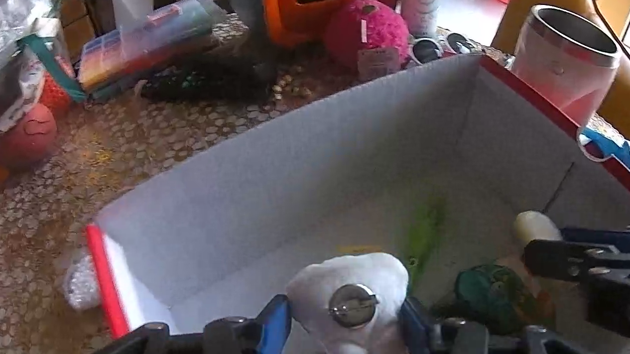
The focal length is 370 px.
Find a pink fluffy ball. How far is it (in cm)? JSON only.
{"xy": [367, 32], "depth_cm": 35.0}
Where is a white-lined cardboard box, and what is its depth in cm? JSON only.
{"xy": [307, 156], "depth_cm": 22.0}
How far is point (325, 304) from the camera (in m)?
0.141
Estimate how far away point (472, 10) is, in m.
1.787
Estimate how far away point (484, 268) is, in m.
0.215
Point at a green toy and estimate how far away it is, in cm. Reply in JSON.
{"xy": [424, 237], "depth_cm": 26.2}
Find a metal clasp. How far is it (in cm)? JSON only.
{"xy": [351, 296], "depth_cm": 13.9}
